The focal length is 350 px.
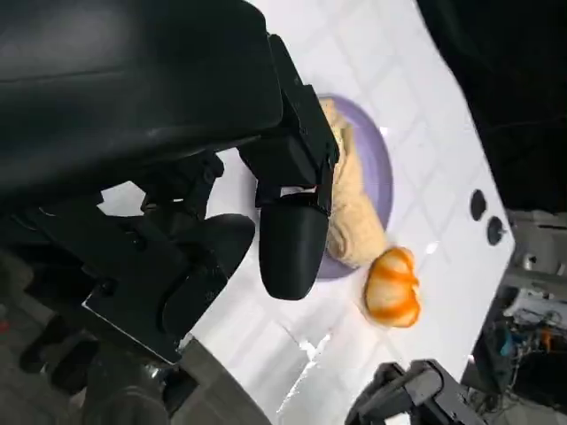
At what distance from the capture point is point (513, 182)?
0.871m

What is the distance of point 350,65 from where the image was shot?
0.393 metres

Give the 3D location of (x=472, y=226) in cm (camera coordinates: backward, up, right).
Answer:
(-57.9, -2.1, 30.8)

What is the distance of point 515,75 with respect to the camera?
2.374 ft

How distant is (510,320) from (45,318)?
66.16 inches

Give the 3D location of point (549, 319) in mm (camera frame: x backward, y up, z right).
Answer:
(-1437, -441, 1090)

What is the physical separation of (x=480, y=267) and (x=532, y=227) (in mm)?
381

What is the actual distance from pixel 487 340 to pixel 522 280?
0.218 meters

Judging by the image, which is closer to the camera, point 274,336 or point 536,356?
point 274,336

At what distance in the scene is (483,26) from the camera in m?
0.691

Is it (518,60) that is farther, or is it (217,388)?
(217,388)

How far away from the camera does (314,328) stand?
37.0 centimetres

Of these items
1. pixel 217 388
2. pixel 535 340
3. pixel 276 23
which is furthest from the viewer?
pixel 535 340

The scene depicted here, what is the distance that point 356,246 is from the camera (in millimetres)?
341

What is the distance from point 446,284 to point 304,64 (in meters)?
0.387

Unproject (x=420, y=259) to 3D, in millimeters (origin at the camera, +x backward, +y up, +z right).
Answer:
(-487, -65, 185)

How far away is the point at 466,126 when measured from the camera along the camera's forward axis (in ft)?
1.845

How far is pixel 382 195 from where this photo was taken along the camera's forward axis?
41.1 centimetres

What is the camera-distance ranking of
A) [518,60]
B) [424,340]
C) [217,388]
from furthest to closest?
[217,388], [518,60], [424,340]

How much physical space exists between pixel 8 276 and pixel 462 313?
0.887 meters

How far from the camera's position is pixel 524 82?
72.4cm

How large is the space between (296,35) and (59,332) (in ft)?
2.464
